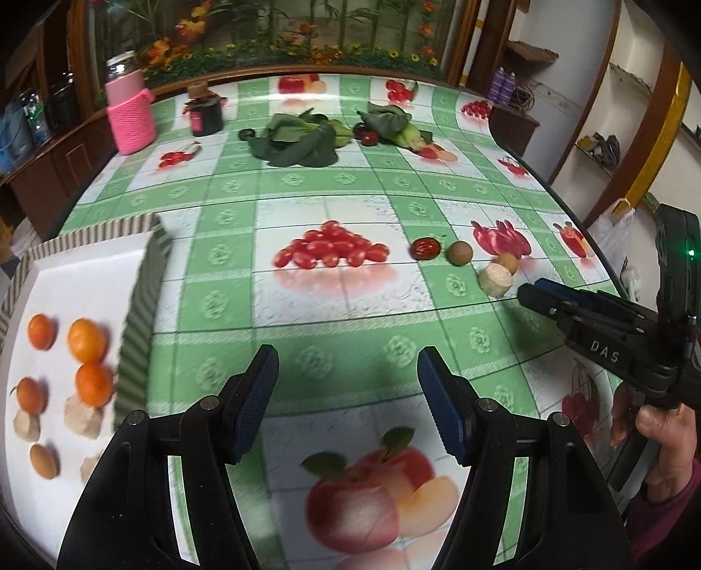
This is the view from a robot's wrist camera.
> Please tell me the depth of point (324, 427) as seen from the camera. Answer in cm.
I'd say 14.2 cm.
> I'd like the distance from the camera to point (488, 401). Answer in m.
Roughly 0.075 m.
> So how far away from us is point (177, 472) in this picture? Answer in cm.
Around 10.8 cm.
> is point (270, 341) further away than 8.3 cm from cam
yes
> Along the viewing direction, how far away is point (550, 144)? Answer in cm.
Approximately 112.4 cm.
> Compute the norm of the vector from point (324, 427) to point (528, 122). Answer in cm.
Looks like 179.1 cm.
